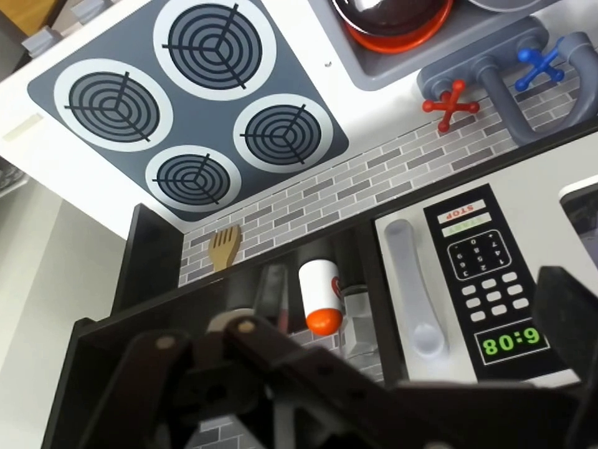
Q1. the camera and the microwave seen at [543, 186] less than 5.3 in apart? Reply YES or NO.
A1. NO

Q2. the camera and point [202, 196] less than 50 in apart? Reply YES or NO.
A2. YES

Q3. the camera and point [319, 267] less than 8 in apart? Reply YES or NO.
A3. NO

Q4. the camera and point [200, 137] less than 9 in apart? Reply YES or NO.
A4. NO

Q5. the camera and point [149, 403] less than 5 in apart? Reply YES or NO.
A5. YES

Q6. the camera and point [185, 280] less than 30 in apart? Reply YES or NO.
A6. YES

